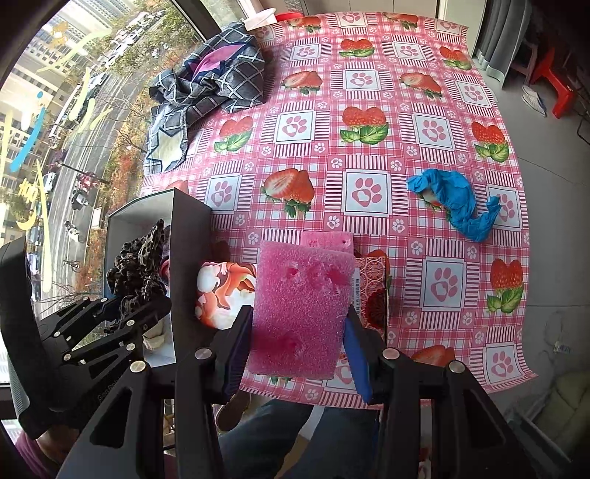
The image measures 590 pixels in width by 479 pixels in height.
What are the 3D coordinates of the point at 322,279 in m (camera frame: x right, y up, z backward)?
(0.011, -0.012, -0.103)

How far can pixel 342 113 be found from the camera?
1.096 ft

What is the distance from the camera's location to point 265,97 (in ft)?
1.250

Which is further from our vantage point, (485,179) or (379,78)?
(379,78)

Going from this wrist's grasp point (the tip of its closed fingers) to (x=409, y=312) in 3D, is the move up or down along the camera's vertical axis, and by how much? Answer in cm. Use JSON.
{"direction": "down", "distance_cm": 4.4}

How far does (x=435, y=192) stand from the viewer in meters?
0.254

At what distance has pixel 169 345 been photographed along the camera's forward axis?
0.336 meters

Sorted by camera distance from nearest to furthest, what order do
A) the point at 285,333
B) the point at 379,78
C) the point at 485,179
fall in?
the point at 285,333 → the point at 485,179 → the point at 379,78

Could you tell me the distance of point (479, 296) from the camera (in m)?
0.245

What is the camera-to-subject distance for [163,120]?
37.0cm

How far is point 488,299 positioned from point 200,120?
2.091 feet

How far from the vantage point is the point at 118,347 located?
0.103m

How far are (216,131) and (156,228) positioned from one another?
12.98 inches

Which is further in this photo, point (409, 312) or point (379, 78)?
point (379, 78)

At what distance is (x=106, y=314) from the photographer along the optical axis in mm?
131

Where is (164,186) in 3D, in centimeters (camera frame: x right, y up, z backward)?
(-27.6, 13.5, -40.3)

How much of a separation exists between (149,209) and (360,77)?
470mm

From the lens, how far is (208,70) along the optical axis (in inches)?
13.16

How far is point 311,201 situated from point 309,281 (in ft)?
0.777

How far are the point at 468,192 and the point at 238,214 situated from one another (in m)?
0.347

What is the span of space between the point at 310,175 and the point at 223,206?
150 mm

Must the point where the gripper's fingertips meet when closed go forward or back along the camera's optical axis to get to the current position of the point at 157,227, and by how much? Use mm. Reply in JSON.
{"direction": "forward", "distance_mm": 26}

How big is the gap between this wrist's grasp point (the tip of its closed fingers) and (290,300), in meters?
0.031

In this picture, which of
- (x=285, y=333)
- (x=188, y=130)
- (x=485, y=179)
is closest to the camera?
(x=285, y=333)

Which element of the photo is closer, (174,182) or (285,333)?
(285,333)

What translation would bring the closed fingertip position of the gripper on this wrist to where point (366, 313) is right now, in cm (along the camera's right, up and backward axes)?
(4.6, -0.6, -1.8)

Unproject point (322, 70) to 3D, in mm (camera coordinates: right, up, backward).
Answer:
(53, 381, -363)
